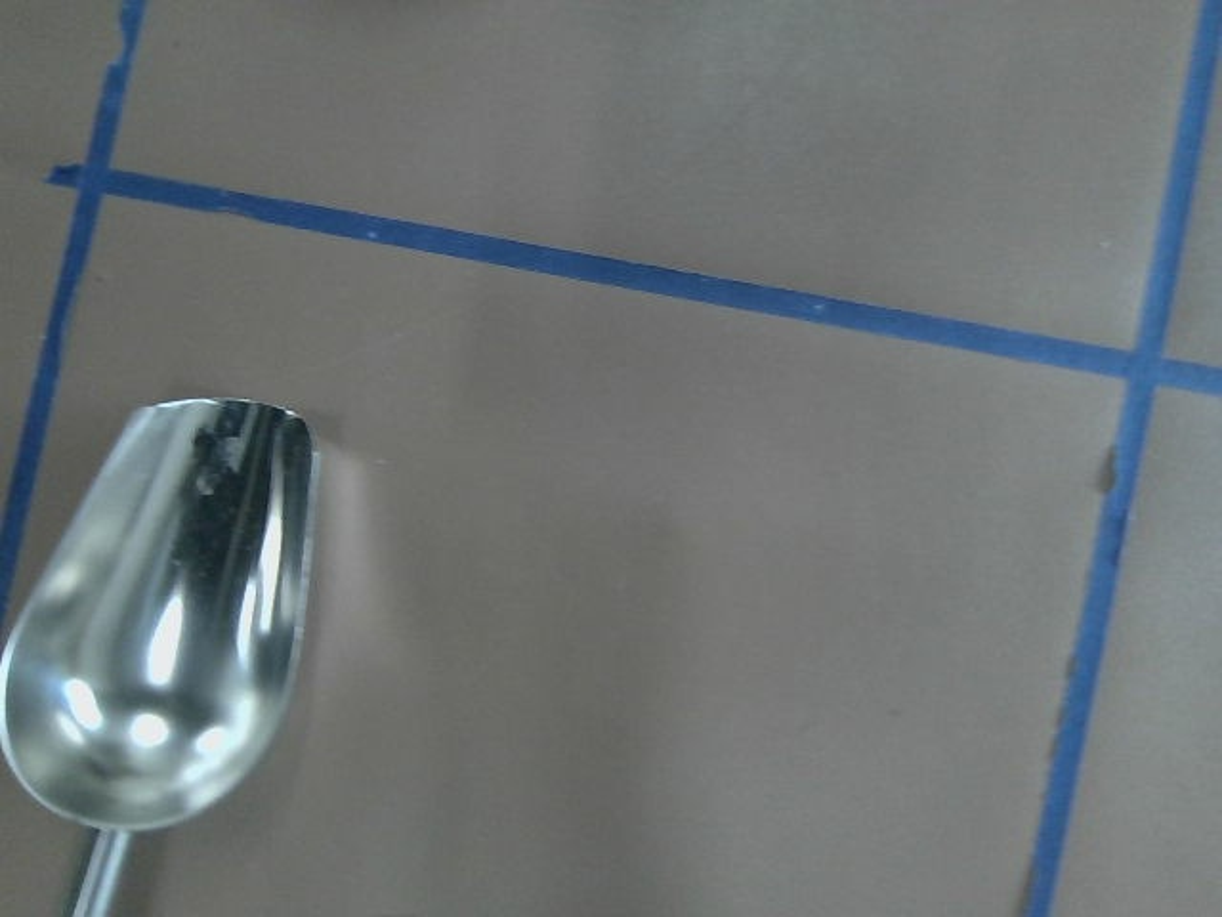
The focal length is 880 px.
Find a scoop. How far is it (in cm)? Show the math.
Pixel: (149, 654)
Edges: (74, 820), (280, 408)
Size in pixels = sqrt((280 - 74)**2 + (820 - 408)**2) = 461 px
True size ~ 15.7 cm
Depth = focal length * true size / size in pixels = 880 * 15.7 / 461 = 30.0 cm
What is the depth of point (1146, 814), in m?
0.314
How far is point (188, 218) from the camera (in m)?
0.340
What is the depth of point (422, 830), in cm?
32.7
